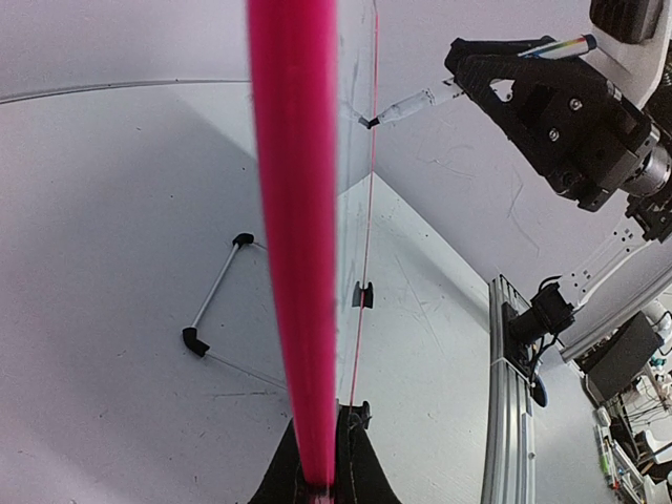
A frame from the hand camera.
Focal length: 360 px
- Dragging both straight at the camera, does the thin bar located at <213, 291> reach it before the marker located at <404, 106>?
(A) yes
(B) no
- (B)
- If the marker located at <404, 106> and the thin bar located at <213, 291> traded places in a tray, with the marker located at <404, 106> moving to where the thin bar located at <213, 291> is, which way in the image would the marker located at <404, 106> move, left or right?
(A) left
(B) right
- (A)
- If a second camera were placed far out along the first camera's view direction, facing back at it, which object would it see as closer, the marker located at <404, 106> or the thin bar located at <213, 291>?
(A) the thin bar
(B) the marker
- (A)
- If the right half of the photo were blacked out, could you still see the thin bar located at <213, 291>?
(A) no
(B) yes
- (B)
